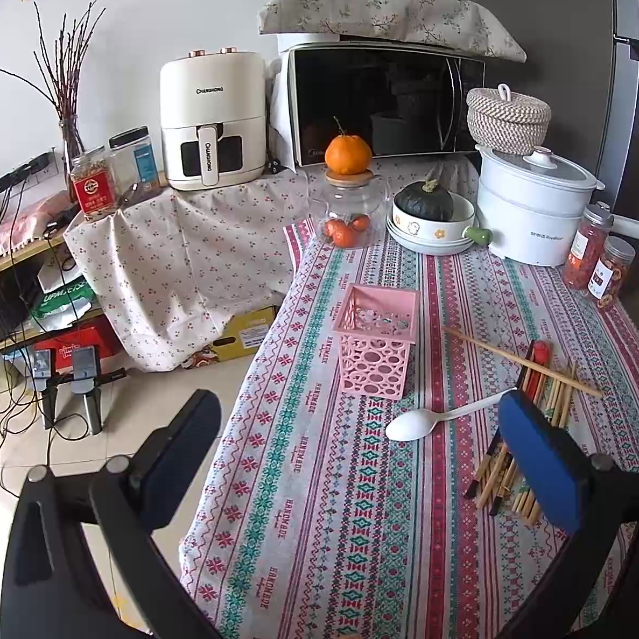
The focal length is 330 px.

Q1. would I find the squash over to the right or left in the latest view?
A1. right

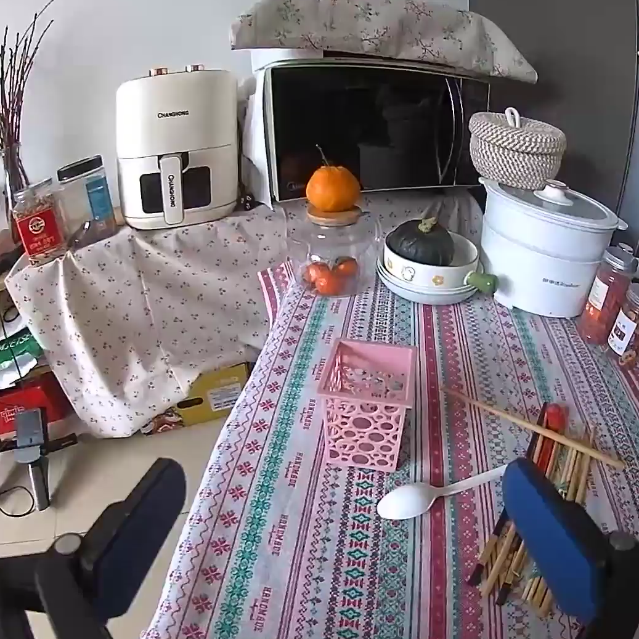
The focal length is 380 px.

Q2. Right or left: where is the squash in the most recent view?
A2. right

